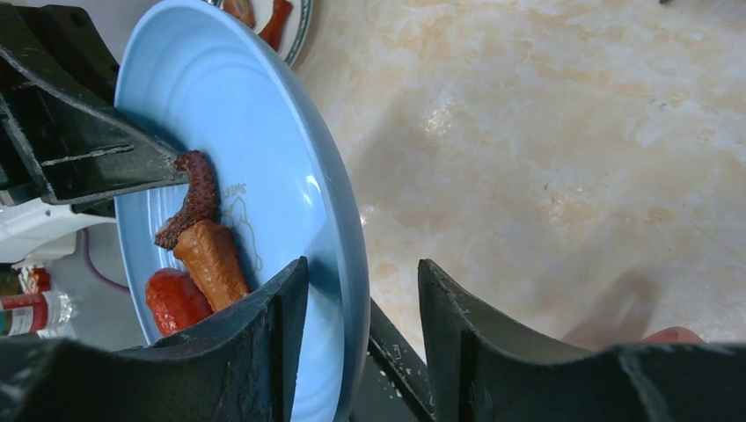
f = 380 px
Input: Fingertip proximity: the food seen at <206, 251> or the blue plate seen at <210, 91>?
Output: the food
